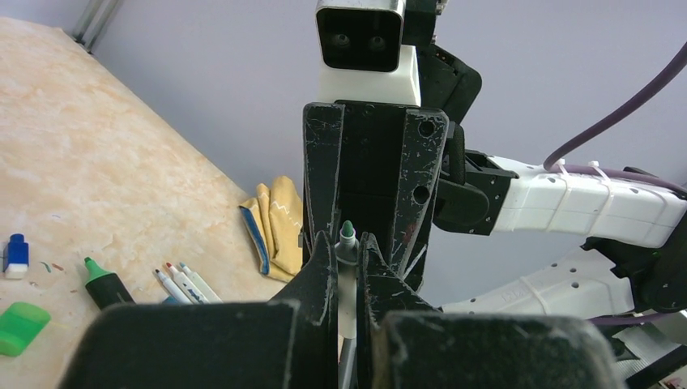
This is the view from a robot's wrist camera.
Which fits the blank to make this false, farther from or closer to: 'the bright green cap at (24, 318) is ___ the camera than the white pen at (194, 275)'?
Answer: farther from
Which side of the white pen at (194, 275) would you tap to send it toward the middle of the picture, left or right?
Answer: left
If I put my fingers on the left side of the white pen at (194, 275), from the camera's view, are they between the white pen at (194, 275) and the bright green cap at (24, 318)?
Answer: yes
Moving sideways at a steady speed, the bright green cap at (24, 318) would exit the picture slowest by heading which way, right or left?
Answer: right
